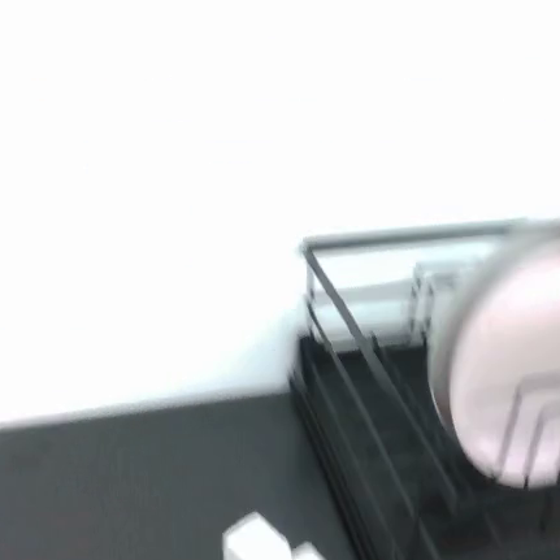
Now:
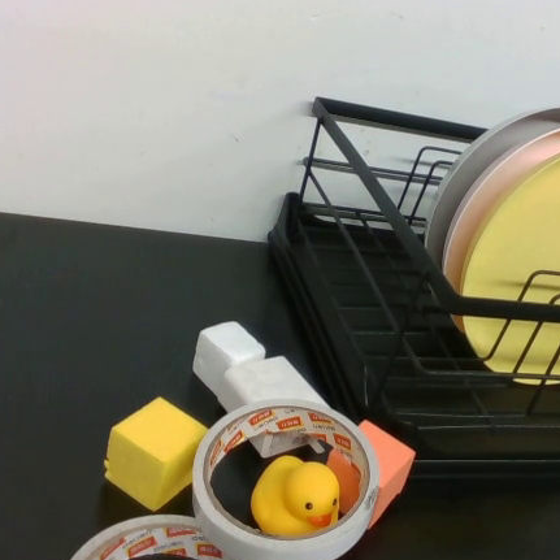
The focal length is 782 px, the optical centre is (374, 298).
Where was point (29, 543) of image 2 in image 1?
out of view
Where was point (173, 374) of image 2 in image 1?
out of view
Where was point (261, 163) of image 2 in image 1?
[264, 316]
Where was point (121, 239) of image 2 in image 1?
[144, 428]
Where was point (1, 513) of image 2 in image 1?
out of view
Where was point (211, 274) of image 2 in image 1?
[235, 446]
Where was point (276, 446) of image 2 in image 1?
out of view
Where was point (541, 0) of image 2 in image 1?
[504, 96]
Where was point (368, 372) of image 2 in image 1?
[397, 545]
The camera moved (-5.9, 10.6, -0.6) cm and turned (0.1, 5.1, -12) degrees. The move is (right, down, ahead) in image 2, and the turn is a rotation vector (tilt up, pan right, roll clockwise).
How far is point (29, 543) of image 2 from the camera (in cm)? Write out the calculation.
In image 1: out of view, so can't triangulate
Depth ≈ 36.7 cm
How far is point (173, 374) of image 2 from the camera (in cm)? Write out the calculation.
In image 1: out of view, so can't triangulate
Depth ≈ 50.0 cm
